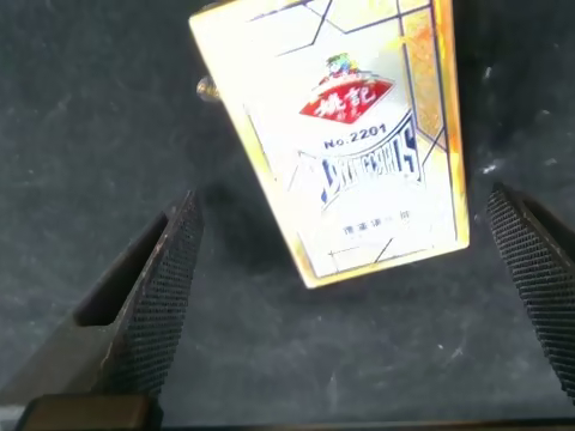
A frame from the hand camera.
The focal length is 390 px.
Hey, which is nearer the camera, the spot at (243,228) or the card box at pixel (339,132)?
the card box at pixel (339,132)
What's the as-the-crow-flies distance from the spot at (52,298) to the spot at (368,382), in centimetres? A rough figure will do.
16 centimetres
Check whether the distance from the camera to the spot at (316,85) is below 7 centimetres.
no
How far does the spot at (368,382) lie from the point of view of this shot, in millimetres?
204 millimetres
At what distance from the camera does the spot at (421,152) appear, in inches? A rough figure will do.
4 inches
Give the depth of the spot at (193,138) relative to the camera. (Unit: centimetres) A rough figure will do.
13 centimetres
